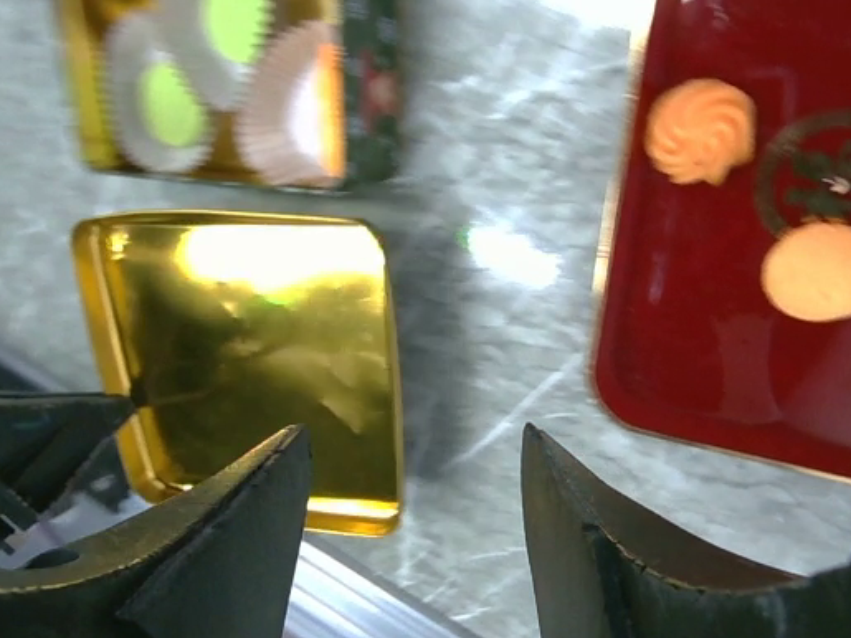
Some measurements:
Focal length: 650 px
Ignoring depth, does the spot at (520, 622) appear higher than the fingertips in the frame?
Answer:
no
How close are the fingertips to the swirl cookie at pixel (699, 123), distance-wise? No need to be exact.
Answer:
0.19 m
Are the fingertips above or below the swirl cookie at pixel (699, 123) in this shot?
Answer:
below
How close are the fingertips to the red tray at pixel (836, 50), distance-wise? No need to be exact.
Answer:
0.23 m
